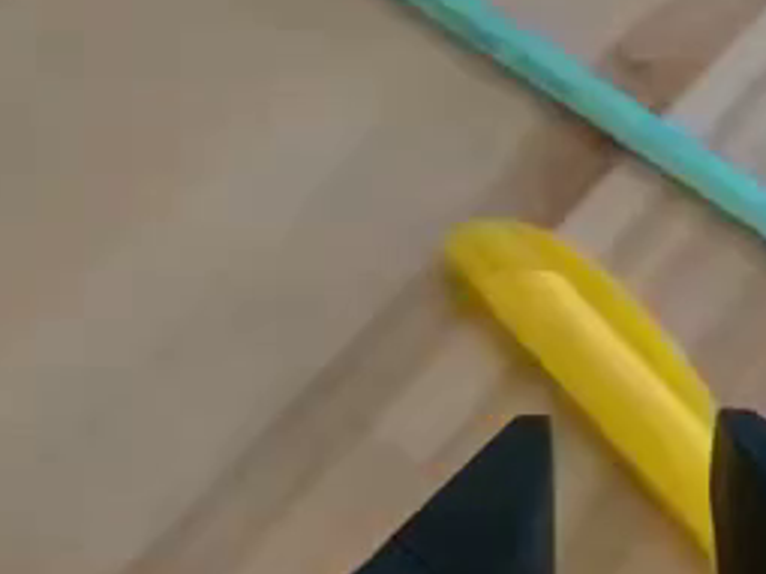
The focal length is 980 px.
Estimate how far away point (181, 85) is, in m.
0.154
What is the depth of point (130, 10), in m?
0.158
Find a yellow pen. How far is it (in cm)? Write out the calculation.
Position in the image: (593, 356)
Edges: (569, 406), (658, 325)
Apparent size = √((658 − 569)² + (406 − 325)²) = 120 px
True size ≈ 1.8 cm
Depth = focal length × true size ÷ apparent size = 980 × 1.8 ÷ 120 = 14.7 cm
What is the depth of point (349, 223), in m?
0.149
